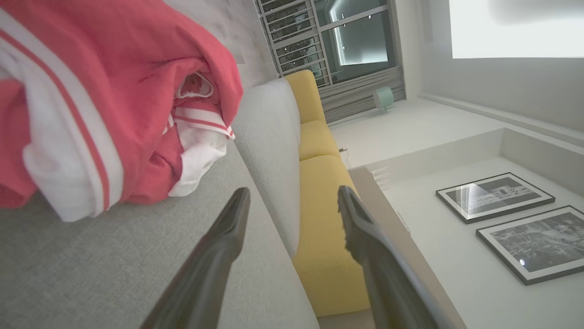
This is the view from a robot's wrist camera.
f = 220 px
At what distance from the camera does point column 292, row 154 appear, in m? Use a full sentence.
The depth of point column 292, row 154 is 1.215 m.
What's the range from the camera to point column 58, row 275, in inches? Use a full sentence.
Measured from the camera, point column 58, row 275 is 5.0 in away.
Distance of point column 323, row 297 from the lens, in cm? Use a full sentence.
The range from the camera to point column 323, row 297 is 91.6 cm.
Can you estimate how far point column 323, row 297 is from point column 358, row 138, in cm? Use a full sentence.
The estimated distance from point column 323, row 297 to point column 358, row 138 is 223.8 cm.
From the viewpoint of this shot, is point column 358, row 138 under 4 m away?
yes
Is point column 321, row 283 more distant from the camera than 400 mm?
yes
